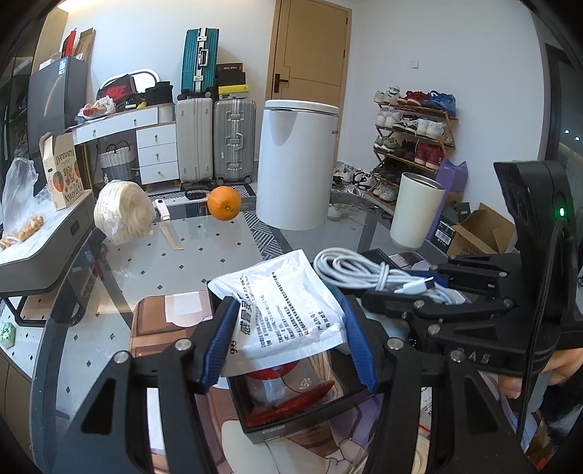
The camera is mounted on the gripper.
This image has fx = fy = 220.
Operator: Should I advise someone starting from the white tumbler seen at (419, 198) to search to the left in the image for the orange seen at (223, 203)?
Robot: Yes
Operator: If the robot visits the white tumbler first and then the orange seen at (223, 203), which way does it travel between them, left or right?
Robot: Left
